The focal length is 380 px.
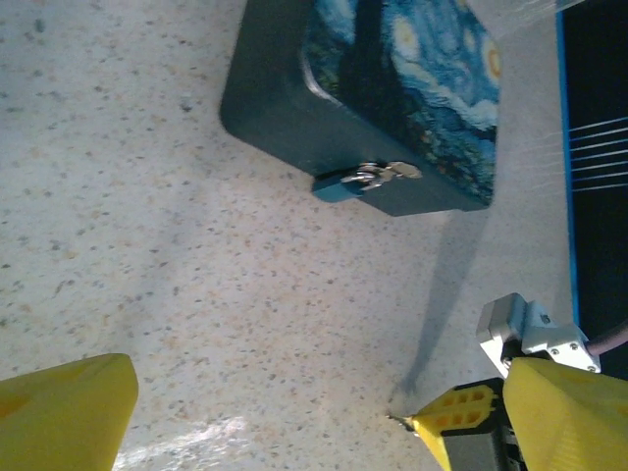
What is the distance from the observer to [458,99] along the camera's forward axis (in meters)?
0.232

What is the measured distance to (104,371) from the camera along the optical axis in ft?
0.265

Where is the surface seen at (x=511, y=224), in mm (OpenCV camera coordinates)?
(242, -13, 464)

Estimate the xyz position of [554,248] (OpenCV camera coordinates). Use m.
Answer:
(0.361, 0.021, 0.567)

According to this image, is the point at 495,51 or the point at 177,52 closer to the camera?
the point at 177,52

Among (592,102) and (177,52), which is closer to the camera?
(177,52)

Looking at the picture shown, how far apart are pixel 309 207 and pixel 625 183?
640 millimetres

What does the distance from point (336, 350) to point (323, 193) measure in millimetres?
104

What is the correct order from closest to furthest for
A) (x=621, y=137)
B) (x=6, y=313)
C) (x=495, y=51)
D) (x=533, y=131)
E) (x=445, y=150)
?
(x=6, y=313)
(x=445, y=150)
(x=495, y=51)
(x=533, y=131)
(x=621, y=137)

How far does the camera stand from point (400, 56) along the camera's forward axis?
19.4 cm

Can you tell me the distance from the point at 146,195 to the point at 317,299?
4.77 inches

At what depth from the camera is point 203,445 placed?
189mm

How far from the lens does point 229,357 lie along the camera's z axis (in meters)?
0.202

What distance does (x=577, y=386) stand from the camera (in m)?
0.073

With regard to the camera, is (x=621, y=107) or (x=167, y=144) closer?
(x=167, y=144)

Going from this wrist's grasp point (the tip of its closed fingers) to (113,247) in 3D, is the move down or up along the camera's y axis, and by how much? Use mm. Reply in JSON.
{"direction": "up", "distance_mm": 29}

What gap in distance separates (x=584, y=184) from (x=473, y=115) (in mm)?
562

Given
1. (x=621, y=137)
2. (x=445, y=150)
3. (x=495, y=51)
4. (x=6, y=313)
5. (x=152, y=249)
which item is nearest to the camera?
(x=6, y=313)

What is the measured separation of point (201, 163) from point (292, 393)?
14.3 cm

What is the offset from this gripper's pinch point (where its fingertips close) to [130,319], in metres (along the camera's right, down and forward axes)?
(-0.084, 0.004, 0.078)

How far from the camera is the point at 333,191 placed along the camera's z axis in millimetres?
238

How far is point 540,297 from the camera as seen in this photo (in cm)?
51.4

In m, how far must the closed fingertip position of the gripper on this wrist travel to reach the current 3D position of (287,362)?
0.142

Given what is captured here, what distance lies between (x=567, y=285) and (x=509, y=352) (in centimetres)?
48.9

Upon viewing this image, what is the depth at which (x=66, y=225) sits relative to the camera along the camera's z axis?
6.15 inches

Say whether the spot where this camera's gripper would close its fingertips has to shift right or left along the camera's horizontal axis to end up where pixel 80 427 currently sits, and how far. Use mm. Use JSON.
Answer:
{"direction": "left", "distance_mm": 46}

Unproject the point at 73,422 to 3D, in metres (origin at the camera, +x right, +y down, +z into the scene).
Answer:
(-0.045, 0.035, 0.071)
